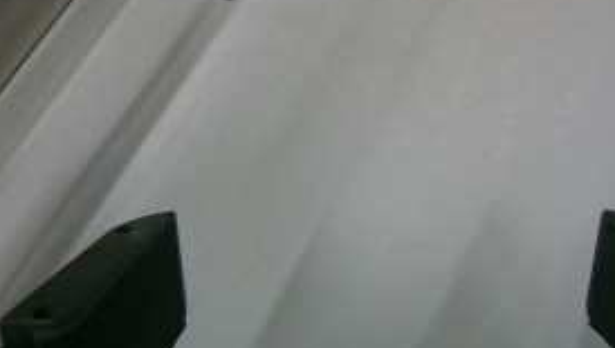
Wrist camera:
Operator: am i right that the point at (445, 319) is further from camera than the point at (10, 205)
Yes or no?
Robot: no
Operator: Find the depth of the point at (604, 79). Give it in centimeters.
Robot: In camera coordinates, the point at (604, 79) has a depth of 14.1 centimetres.
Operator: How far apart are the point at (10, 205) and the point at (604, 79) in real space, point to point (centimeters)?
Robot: The point at (10, 205) and the point at (604, 79) sit about 18.7 centimetres from each other.
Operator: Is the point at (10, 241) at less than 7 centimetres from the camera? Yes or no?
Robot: no
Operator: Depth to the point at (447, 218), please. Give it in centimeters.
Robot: The depth of the point at (447, 218) is 13.2 centimetres.
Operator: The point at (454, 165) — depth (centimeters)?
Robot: From the lens, the point at (454, 165) is about 13.8 centimetres away.
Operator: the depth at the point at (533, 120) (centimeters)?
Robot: The point at (533, 120) lies at roughly 14.0 centimetres from the camera.
